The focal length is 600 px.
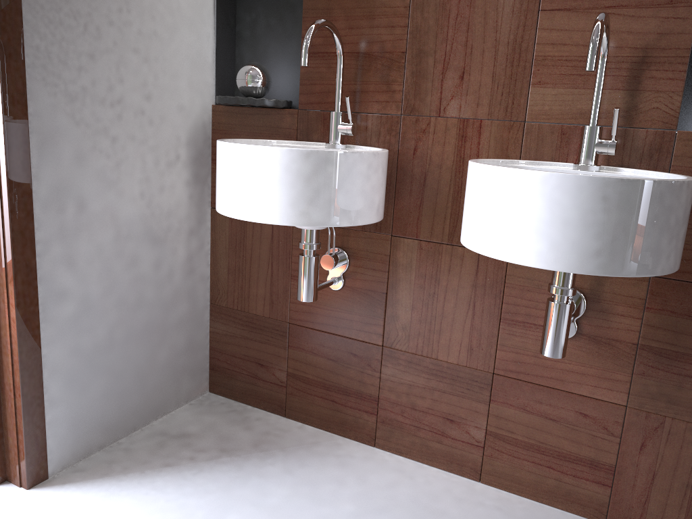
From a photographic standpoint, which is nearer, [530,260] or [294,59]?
[530,260]

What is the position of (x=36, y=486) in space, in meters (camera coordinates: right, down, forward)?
(-0.77, 0.56, 1.49)

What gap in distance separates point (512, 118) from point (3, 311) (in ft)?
4.17

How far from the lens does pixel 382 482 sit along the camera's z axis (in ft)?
5.24

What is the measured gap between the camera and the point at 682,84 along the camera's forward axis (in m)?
1.24

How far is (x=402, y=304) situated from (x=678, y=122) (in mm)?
790

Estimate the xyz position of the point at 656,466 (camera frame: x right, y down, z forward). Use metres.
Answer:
(0.72, 0.48, 1.40)

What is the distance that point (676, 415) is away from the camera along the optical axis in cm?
136

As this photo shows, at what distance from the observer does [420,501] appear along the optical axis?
5.00 ft

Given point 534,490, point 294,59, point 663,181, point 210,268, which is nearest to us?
point 663,181

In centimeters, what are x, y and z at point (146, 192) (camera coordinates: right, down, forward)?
(-55, -19, 166)

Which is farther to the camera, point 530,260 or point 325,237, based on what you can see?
point 325,237

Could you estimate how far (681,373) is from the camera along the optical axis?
52.7 inches

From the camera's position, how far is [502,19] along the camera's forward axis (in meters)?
1.39

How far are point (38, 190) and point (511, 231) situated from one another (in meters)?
1.05

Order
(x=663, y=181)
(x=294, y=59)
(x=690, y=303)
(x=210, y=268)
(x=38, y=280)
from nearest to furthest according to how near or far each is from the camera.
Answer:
(x=663, y=181)
(x=690, y=303)
(x=38, y=280)
(x=294, y=59)
(x=210, y=268)

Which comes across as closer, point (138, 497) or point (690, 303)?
point (690, 303)

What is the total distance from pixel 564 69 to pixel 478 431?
0.93 meters

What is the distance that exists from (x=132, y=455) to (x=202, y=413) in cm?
29

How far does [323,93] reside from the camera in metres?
1.64

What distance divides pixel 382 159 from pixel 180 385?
1.03m

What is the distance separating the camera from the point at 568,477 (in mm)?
1499

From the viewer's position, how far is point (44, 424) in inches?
58.4
